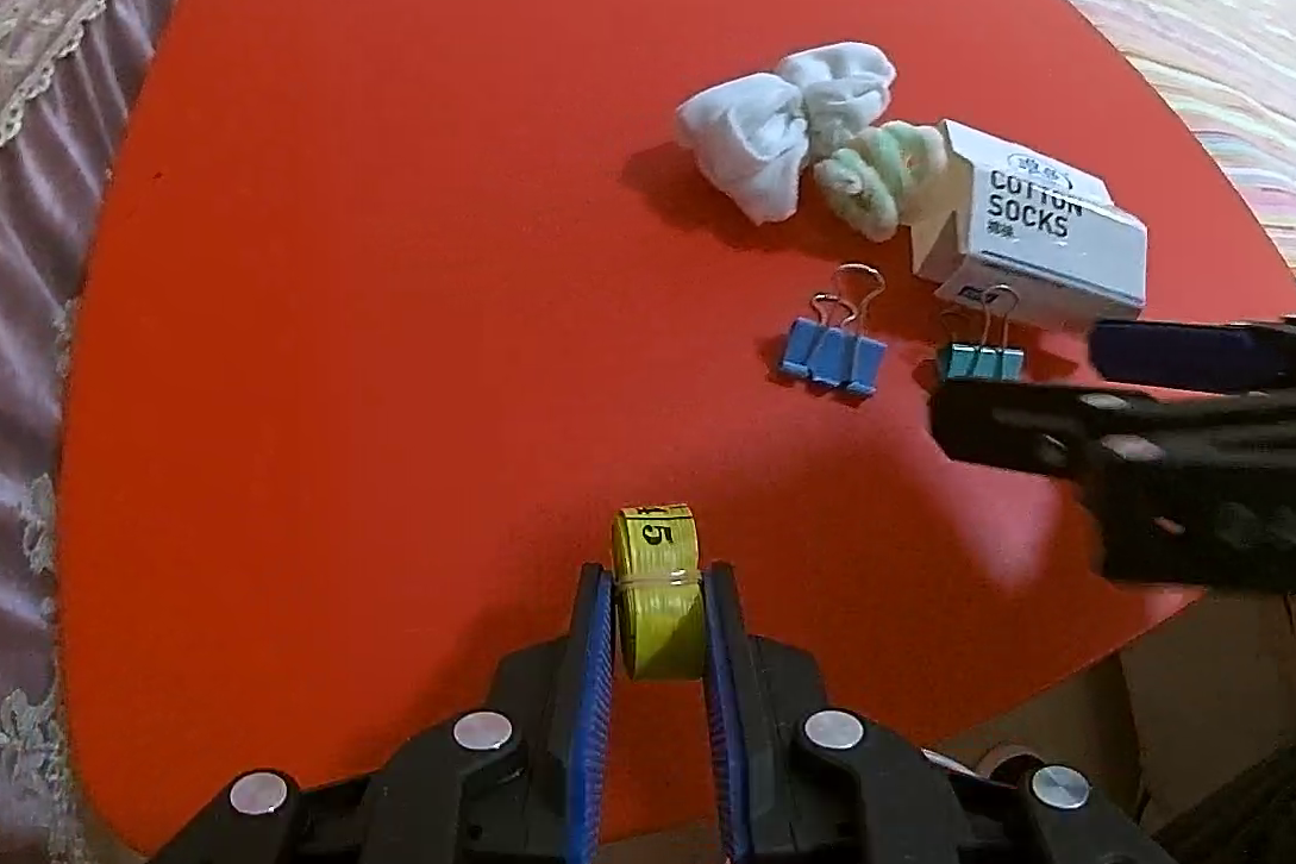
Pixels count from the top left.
If this picture were rotated 90 degrees clockwise, which of the teal binder clip or the yellow tape-measure roll would be further left?
Answer:
the yellow tape-measure roll
Sweeping across the image from its right edge, which of the teal binder clip or the yellow tape-measure roll would the gripper draw level with first?
Answer:
the teal binder clip
If you trim the photo inward from its left edge, which gets cut off first, the teal binder clip or the yellow tape-measure roll?
Answer:
the yellow tape-measure roll
If a horizontal line sweeps up the photo from its bottom edge, which would it touch first, the yellow tape-measure roll or the teal binder clip?
Answer:
the yellow tape-measure roll
